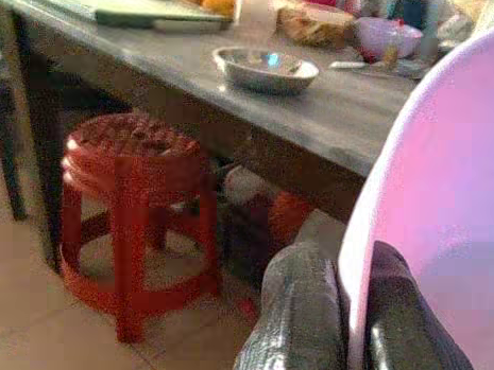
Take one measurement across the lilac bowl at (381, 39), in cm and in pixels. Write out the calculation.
Physical size ≈ 11.9 cm
Endpoints: (358, 39), (419, 39)
Apparent size = 419 − 358 = 61 px
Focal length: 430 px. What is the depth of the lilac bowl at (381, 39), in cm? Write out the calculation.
Depth = focal length × physical size / apparent size = 430 × 11.9 / 61 = 83.9 cm
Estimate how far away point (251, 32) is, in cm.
79.8
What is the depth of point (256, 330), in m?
0.066
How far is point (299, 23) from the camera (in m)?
0.835
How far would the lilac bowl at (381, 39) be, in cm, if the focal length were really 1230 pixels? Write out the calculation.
Depth = focal length × physical size / apparent size = 1230 × 11.9 / 61 = 240.0 cm
